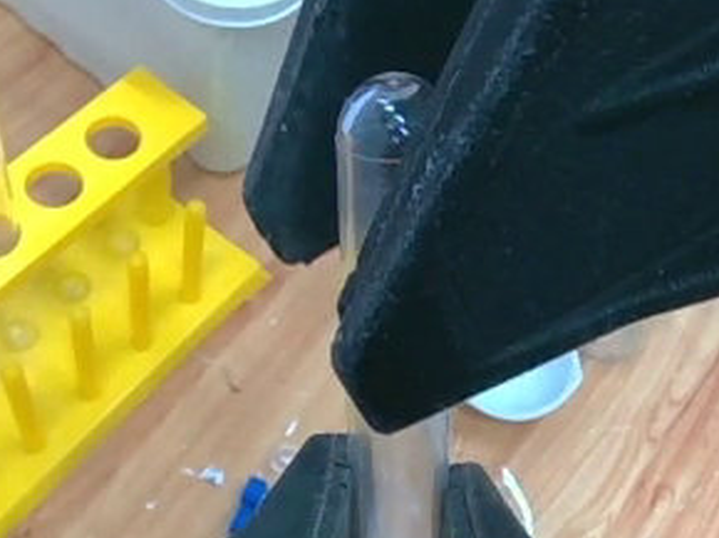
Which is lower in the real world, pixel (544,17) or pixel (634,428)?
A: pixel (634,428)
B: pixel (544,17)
A
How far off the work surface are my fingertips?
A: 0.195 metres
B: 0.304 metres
B
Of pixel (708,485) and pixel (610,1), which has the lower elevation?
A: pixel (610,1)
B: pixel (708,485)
B
